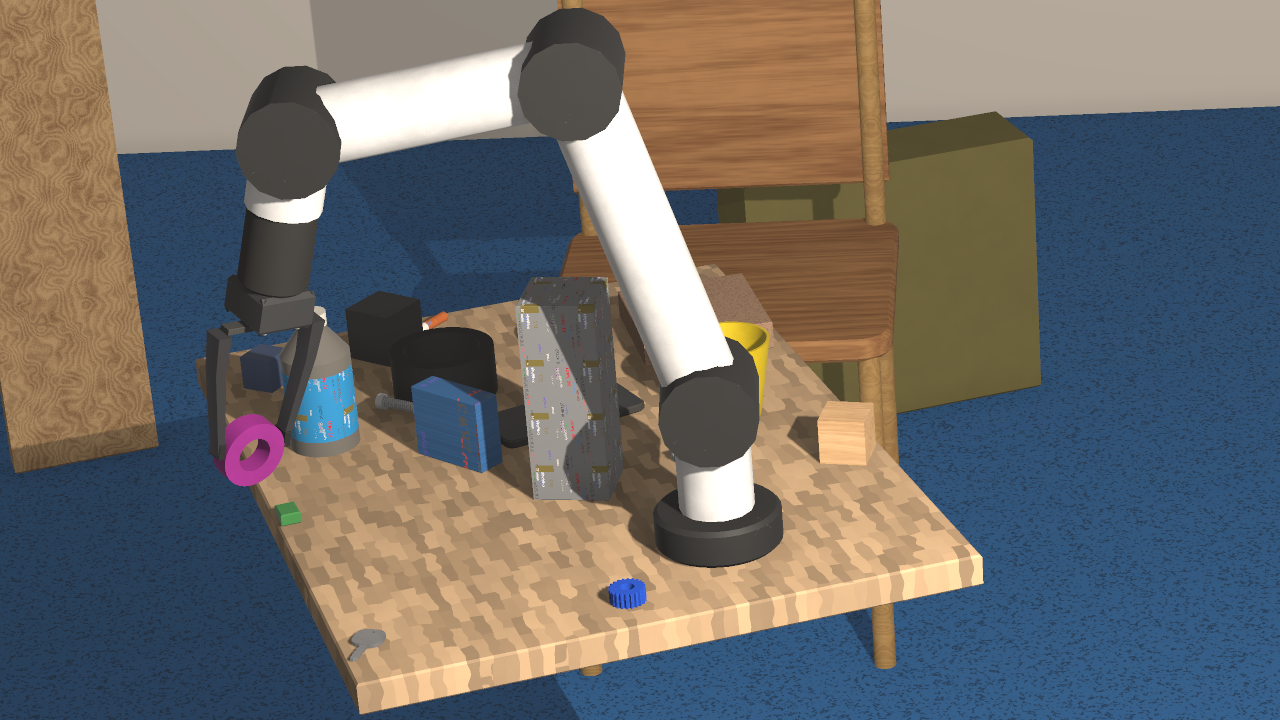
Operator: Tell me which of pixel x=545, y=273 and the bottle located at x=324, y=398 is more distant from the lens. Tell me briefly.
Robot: My answer is pixel x=545, y=273.
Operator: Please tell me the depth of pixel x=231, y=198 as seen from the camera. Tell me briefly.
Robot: The camera is 6.36 metres from pixel x=231, y=198.
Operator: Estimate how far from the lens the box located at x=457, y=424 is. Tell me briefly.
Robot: About 3.37 metres.
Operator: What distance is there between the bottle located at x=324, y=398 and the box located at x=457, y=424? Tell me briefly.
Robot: approx 0.14 metres
